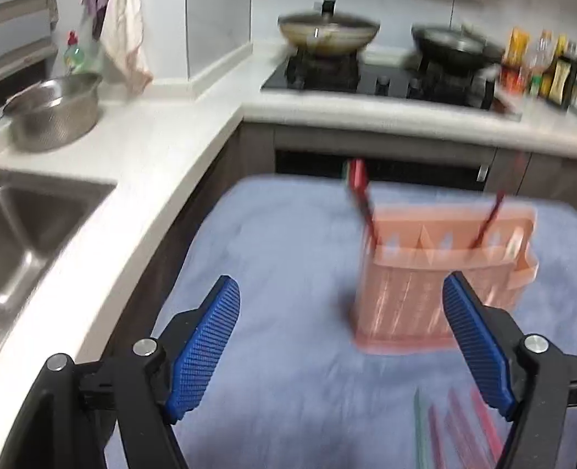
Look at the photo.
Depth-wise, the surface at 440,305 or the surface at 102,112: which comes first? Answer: Checking the surface at 440,305 against the surface at 102,112, the one with less depth is the surface at 440,305.
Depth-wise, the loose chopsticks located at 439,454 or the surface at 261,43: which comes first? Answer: Checking the loose chopsticks located at 439,454 against the surface at 261,43, the one with less depth is the loose chopsticks located at 439,454.
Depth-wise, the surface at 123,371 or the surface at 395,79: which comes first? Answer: Checking the surface at 123,371 against the surface at 395,79, the one with less depth is the surface at 123,371.
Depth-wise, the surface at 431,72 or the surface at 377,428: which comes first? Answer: Checking the surface at 431,72 against the surface at 377,428, the one with less depth is the surface at 377,428.
